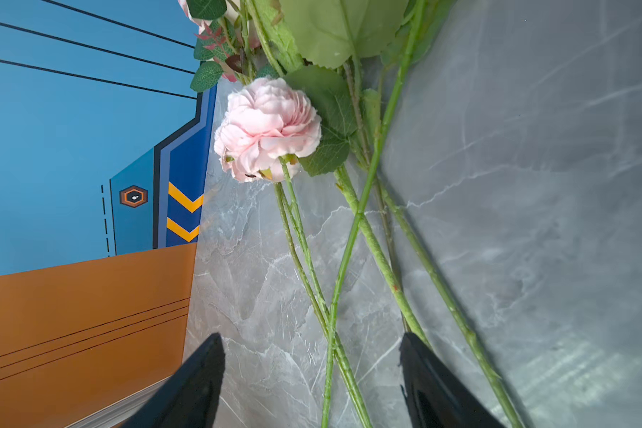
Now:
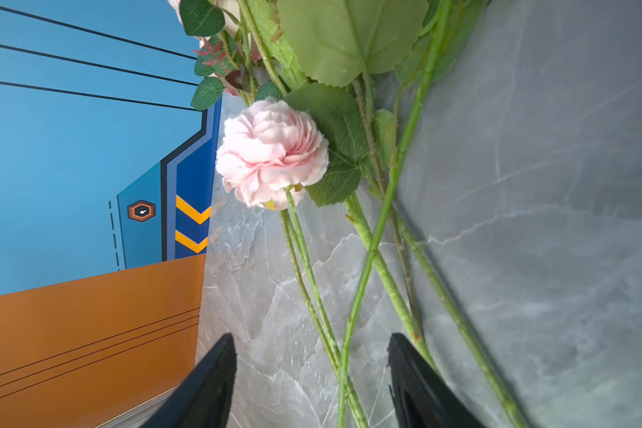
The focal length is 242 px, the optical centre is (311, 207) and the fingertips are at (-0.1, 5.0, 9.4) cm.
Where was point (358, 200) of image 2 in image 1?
[346, 172]
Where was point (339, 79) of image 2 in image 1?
[332, 61]
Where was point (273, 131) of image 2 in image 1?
[273, 103]
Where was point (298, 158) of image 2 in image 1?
[295, 130]
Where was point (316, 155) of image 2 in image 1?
[311, 129]
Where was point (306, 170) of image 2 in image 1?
[301, 141]
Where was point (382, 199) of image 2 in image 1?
[368, 169]
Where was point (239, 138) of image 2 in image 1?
[241, 110]
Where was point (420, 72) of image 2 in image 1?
[401, 56]
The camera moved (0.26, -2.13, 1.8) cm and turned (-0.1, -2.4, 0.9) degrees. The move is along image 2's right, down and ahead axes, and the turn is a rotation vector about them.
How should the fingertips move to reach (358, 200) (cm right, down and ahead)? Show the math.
Same point in image 1: (346, 172)
Lens distortion: small
With the camera's turn undone = (346, 172) rotated by (0.1, 2.4, -0.9) degrees = (356, 171)
Parallax in y = 171 - 200 = -29 px
Pixels from centre = 171 - 207 = -36 px
Depth = (focal length × move down - pixels from centre × move ahead) / parallax = (242 × (-2.13) - (-36) × 1.8) / (-29) = (-515.46 - (-64.8)) / (-29) = -450.66 / (-29) = 15.5 cm
Right of the camera = (x - centre x) × depth / focal length = (358 - 311) × 15.5 / 242 = 3.0 cm
Down from the camera = (y - centre y) × depth / focal length = (200 - 207) × 15.5 / 242 = -0.4 cm
Offset = (right, down, depth) - fingertips = (3.0, -0.4, 15.5) - (-0.1, 5.0, 9.4) = (3.1, -5.4, 6.1) cm
Would closing now pinch that exact spot? no
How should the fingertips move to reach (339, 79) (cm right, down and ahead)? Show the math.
Same point in image 1: (332, 61)
Lens distortion: small, but non-square pixels can throw off triangulation
Estimated depth ≈ 14.2 cm
Right of the camera ≈ 1.7 cm
Down from the camera ≈ -7.0 cm
Offset = (right, down, depth) - fingertips = (1.7, -7.0, 14.2) - (-0.1, 5.0, 9.4) = (1.8, -12.0, 4.8) cm
Would closing now pinch that exact spot? no
